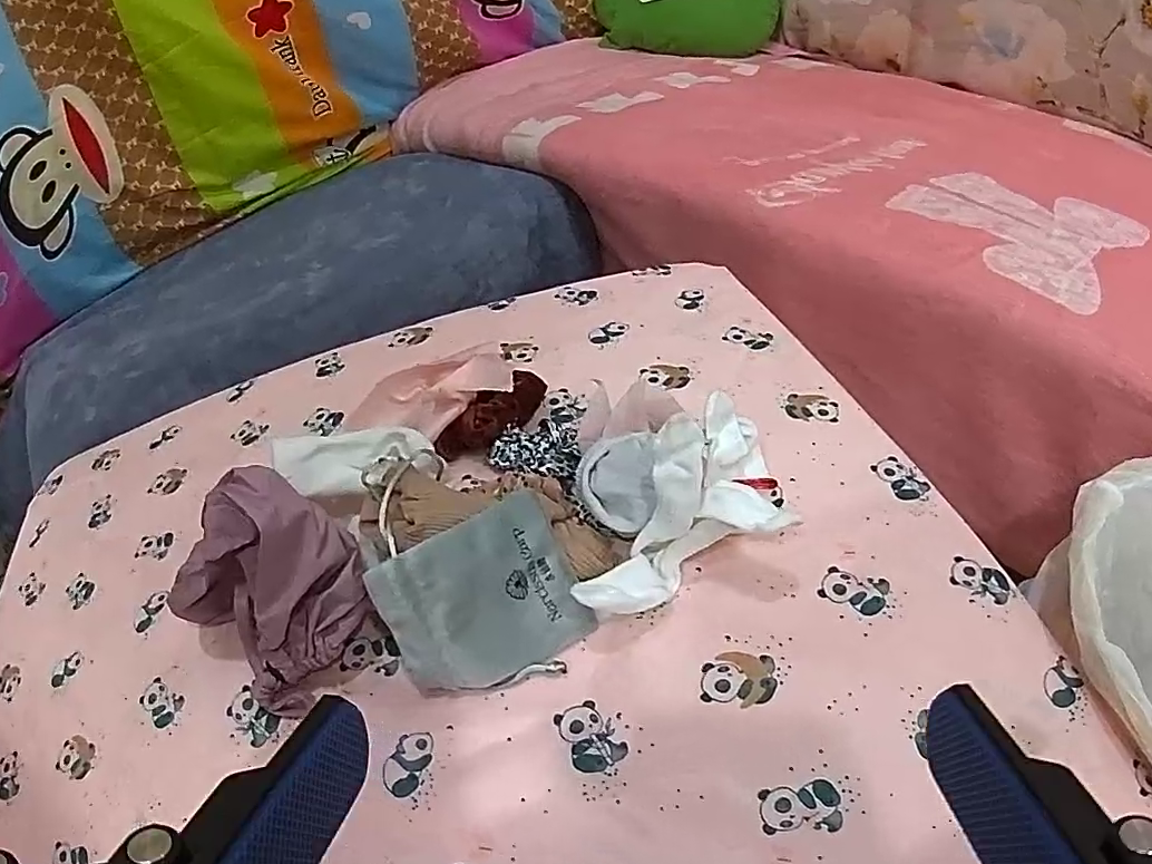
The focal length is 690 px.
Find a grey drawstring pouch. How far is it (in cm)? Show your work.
Pixel: (475, 605)
Endpoints: (444, 531), (516, 676)
Span in pixels = sqrt((516 - 444)^2 + (676 - 531)^2) = 162 px
Physical span: about 7.2 cm
Depth = focal length * physical span / span in pixels = 690 * 7.2 / 162 = 30.7 cm
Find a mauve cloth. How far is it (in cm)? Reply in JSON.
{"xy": [276, 565], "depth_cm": 26.0}
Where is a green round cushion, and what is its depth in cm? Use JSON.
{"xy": [661, 1], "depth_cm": 97.8}
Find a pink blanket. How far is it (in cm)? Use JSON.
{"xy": [1044, 303], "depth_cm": 42.9}
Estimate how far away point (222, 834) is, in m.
0.07
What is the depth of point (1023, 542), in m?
0.50
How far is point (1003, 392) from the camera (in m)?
0.46
